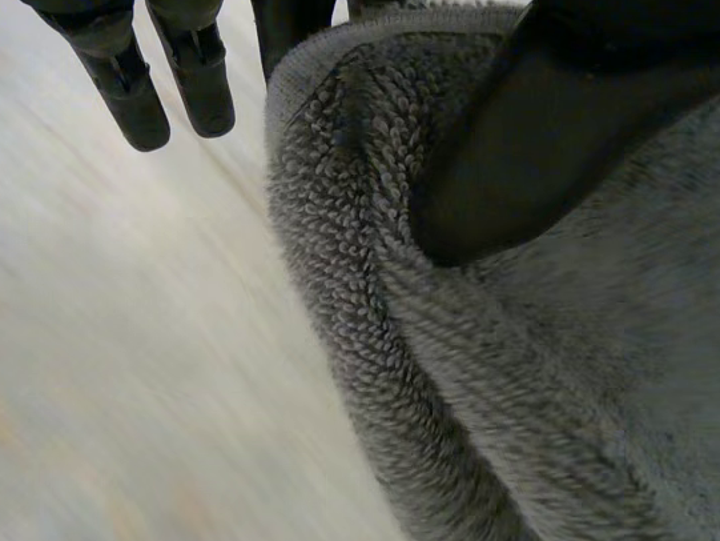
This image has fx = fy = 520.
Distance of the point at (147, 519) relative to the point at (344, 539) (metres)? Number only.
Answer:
0.193
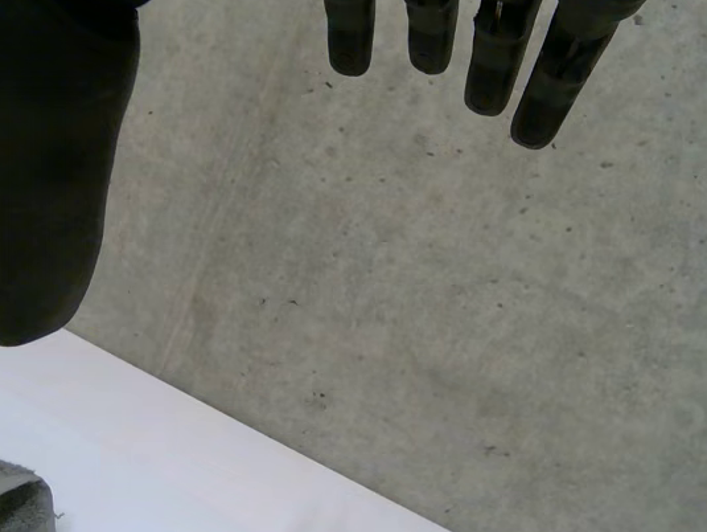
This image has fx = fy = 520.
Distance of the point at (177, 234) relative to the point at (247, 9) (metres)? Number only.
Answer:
0.295
